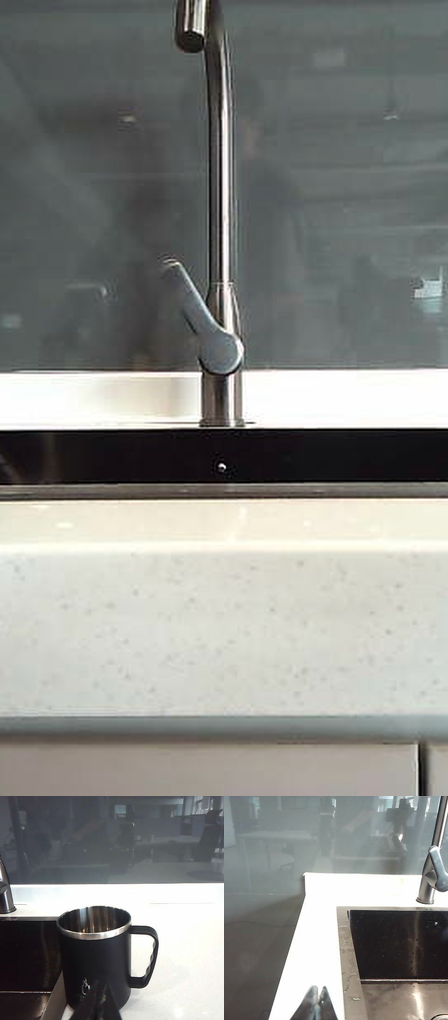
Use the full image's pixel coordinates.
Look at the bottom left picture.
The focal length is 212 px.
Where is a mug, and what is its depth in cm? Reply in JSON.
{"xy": [95, 954], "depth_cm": 21.1}
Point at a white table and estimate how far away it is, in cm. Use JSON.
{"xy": [203, 954], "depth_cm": 36.9}
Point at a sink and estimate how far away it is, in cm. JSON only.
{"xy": [12, 954], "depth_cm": 40.8}
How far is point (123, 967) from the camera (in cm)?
23.4
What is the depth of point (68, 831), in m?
0.58
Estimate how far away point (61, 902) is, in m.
0.62
